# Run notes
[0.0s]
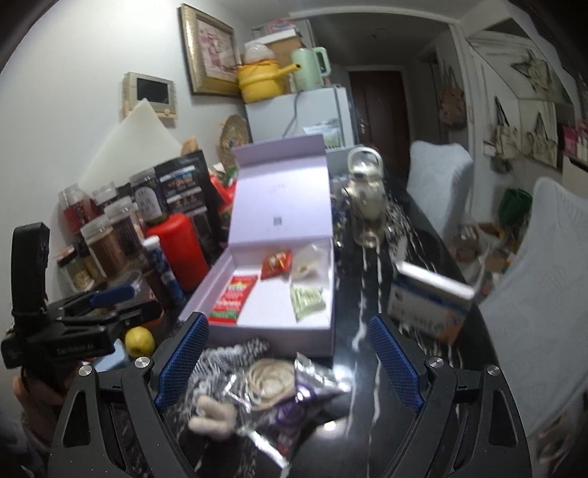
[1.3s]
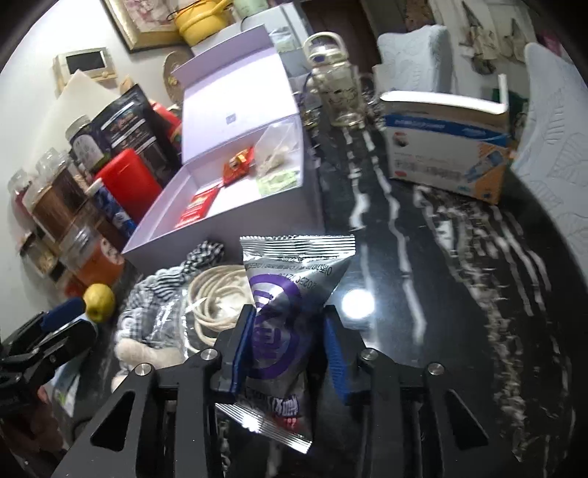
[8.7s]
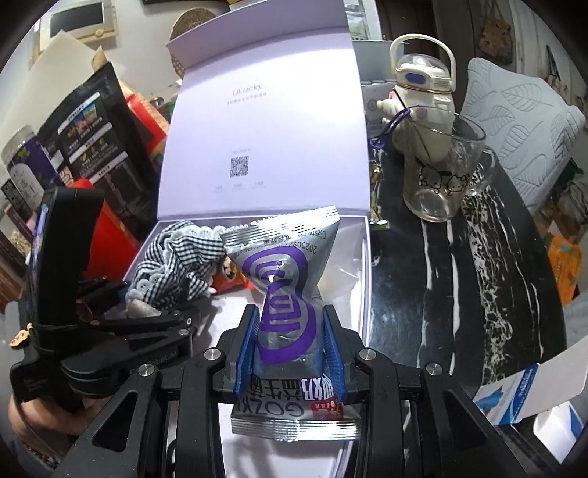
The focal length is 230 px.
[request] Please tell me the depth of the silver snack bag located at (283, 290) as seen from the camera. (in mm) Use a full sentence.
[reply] The distance from the camera to the silver snack bag located at (283, 290) comes out to 96 mm.
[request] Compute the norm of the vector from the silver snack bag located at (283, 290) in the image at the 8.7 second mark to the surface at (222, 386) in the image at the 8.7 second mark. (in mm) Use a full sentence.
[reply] As the crow flies, the silver snack bag located at (283, 290) in the image at the 8.7 second mark to the surface at (222, 386) in the image at the 8.7 second mark is 47 mm.
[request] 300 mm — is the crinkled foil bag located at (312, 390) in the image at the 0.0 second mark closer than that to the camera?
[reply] yes
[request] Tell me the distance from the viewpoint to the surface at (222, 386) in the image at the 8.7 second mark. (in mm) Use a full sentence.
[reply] The camera sees the surface at (222, 386) in the image at the 8.7 second mark at a depth of 65 mm.
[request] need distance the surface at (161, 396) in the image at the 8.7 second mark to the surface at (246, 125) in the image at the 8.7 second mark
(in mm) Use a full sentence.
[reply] As the crow flies, the surface at (161, 396) in the image at the 8.7 second mark to the surface at (246, 125) in the image at the 8.7 second mark is 213 mm.
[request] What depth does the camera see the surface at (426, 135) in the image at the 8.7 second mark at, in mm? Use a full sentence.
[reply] Measured from the camera, the surface at (426, 135) in the image at the 8.7 second mark is 147 mm away.
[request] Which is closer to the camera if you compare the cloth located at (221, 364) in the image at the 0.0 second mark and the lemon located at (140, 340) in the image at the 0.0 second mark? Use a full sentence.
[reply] In the depth comparison of the cloth located at (221, 364) in the image at the 0.0 second mark and the lemon located at (140, 340) in the image at the 0.0 second mark, the closer one is the cloth.
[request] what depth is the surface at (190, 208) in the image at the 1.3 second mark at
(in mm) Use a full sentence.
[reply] The surface at (190, 208) in the image at the 1.3 second mark appears at a camera distance of 317 mm.
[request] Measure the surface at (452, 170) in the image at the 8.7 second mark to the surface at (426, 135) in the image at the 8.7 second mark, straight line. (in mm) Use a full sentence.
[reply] The surface at (452, 170) in the image at the 8.7 second mark and the surface at (426, 135) in the image at the 8.7 second mark are 39 mm apart.
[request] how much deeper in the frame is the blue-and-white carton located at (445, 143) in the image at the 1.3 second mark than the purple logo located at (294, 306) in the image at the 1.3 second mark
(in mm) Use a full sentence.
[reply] Relative to the camera, the blue-and-white carton located at (445, 143) in the image at the 1.3 second mark is deeper than the purple logo located at (294, 306) in the image at the 1.3 second mark by 40 mm.
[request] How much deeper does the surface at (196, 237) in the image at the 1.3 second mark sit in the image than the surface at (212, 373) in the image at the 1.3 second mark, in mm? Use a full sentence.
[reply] The depth of the surface at (196, 237) in the image at the 1.3 second mark minus the depth of the surface at (212, 373) in the image at the 1.3 second mark comes out to 118 mm.
